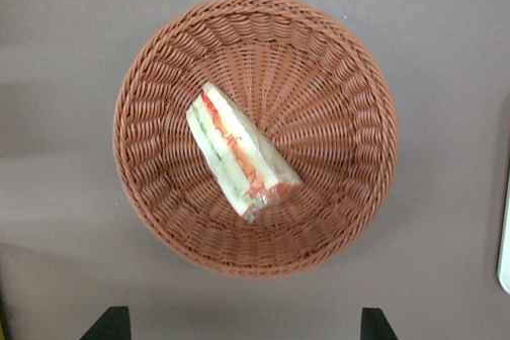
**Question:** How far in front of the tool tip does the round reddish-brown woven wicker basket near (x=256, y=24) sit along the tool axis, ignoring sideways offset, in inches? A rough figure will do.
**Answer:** around 10 in

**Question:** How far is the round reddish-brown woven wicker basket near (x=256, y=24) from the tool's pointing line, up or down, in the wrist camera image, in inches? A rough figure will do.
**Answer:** 7 in up

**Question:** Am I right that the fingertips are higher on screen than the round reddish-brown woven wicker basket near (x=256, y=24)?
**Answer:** no

